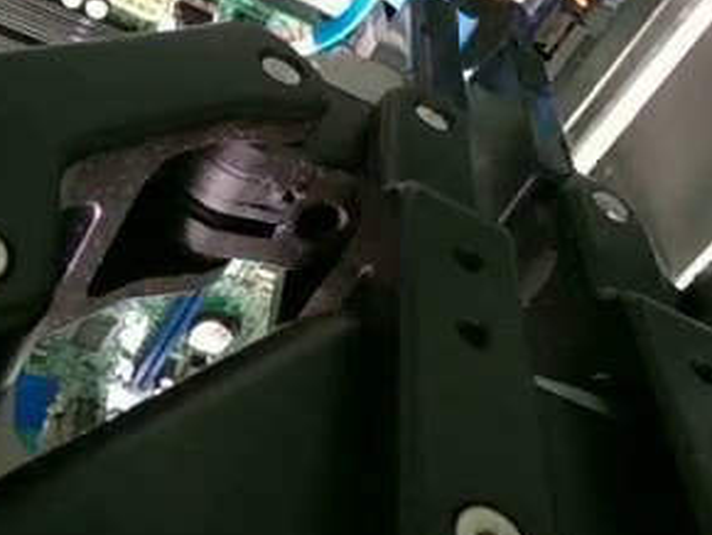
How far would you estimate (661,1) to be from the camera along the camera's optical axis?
0.698 feet

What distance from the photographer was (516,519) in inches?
2.77

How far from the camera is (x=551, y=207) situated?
127 millimetres

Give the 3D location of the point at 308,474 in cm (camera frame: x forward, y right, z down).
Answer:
(7.6, -0.3, 1.5)

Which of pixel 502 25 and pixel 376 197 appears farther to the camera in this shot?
pixel 502 25

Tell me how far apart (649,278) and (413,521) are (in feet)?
0.214

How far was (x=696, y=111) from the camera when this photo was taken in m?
0.302

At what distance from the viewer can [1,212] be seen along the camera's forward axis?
75 millimetres

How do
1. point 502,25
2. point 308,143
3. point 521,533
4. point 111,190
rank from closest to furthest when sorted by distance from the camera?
point 521,533
point 111,190
point 308,143
point 502,25

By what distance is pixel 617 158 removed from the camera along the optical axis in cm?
33.6

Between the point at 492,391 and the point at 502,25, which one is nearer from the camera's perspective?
the point at 492,391

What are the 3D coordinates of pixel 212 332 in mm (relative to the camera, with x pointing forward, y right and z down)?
(459, -66, 29)

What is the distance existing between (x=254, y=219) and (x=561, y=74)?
0.440 ft

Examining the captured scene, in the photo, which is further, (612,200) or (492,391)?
(612,200)

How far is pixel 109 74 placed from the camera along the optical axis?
0.095 metres

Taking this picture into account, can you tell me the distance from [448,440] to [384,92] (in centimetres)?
6.5

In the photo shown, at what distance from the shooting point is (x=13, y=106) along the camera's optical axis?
0.085 metres

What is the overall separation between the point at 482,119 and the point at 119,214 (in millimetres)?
67

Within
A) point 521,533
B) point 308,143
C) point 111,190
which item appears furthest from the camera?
point 308,143

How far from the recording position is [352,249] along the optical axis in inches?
4.24

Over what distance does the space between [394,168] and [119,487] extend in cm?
5.4

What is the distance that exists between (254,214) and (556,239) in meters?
0.039

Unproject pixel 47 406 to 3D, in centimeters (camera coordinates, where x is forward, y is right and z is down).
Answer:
(48.4, -14.7, 6.5)
